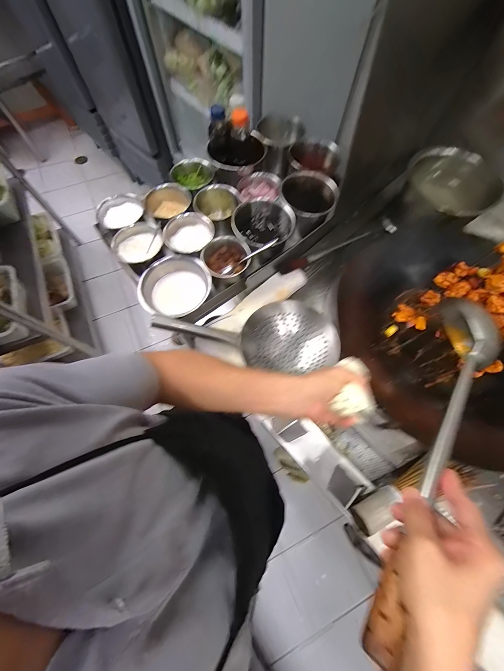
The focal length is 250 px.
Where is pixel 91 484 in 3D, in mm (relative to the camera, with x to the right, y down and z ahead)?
(-117, 109, 182)

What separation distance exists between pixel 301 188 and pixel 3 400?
727mm

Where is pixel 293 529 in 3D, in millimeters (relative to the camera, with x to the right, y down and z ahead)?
(193, 896, 1148)

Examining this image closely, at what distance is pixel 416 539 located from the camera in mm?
229

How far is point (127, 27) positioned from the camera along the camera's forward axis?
830 millimetres

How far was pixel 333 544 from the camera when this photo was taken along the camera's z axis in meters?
1.084

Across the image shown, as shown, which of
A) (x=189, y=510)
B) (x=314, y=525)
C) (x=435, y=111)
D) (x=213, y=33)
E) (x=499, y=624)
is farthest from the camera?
(x=314, y=525)

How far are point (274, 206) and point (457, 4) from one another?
1.519 ft

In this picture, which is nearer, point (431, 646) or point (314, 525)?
point (431, 646)

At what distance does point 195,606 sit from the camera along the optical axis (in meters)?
0.202

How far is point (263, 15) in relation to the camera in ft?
1.927

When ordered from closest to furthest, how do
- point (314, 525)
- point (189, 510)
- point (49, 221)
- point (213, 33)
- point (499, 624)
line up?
point (189, 510)
point (499, 624)
point (213, 33)
point (314, 525)
point (49, 221)

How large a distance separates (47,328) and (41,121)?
5.654 ft

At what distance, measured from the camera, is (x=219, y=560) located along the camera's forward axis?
0.253m

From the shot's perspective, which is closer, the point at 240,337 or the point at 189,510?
the point at 189,510

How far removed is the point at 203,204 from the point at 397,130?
0.547 meters

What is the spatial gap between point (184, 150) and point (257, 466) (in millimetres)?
1468

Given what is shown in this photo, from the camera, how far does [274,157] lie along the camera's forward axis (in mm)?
780

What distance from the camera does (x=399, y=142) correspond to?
69.4 cm

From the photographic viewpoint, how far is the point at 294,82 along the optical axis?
76.3 cm

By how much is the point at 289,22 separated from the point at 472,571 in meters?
1.075

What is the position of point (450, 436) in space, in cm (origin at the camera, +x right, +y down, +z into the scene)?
(25.1, 12.8, 31.5)

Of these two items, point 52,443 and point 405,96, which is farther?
point 405,96
